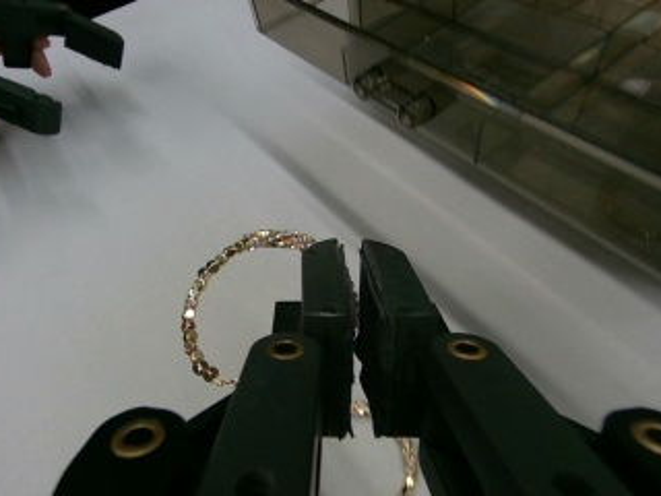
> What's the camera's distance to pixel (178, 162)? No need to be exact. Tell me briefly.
Estimated at 289 mm.
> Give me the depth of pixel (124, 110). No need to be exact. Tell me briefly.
333 mm.
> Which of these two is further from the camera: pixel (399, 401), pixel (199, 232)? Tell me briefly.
Pixel (199, 232) is the farther one.
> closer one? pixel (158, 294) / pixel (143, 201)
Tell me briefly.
pixel (158, 294)
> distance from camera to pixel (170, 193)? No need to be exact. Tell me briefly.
Depth: 271 mm.
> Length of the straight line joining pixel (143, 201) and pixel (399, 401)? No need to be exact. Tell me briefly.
About 236 mm apart.
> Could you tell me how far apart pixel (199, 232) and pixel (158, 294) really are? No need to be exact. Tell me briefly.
Roughly 42 mm in a straight line.
